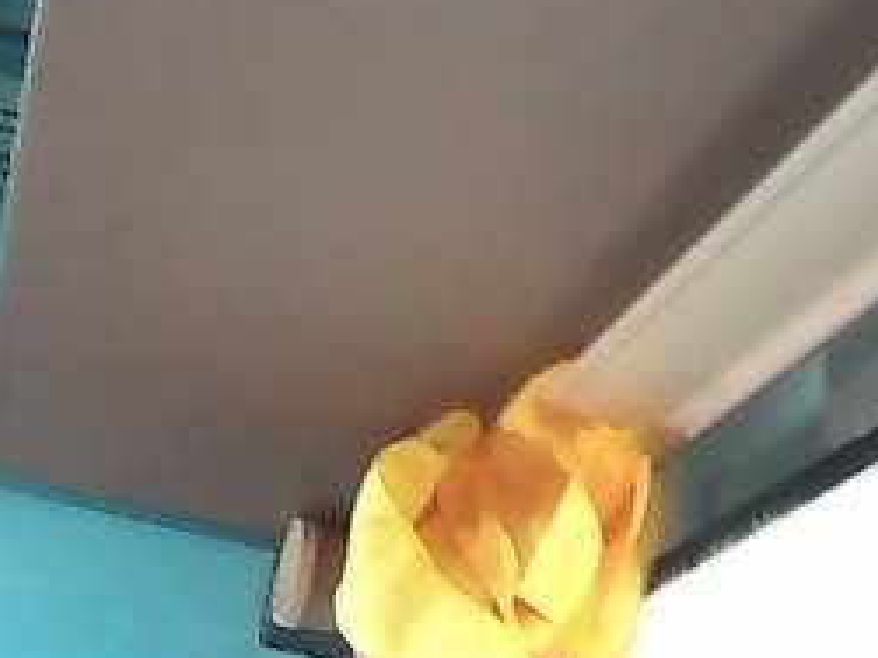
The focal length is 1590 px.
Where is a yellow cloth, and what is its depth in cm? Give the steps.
Location: (501, 544)
Edges: (344, 570), (630, 636)
Size in the image = √((630 - 344)² + (636 - 570)²) = 294 px
True size ≈ 14.4 cm
Distance from the camera = focal length · true size / size in the image = 1590 · 14.4 / 294 = 77.9 cm
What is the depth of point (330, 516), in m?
1.119
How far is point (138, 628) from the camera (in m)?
3.177
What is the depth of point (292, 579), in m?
1.126
